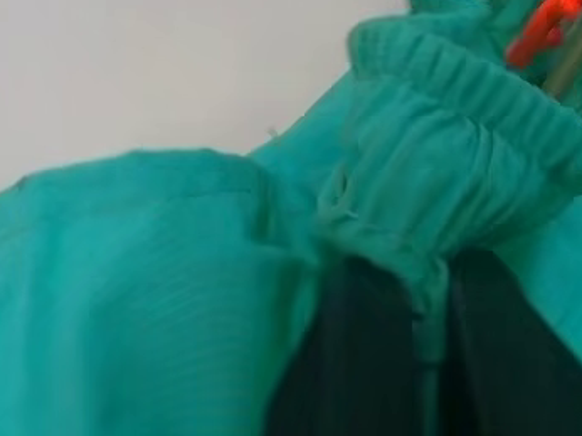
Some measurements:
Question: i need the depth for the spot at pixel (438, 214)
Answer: 74 millimetres

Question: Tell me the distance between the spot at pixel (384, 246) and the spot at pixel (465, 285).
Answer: 10 millimetres

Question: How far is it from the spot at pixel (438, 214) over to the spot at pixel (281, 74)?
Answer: 142 millimetres

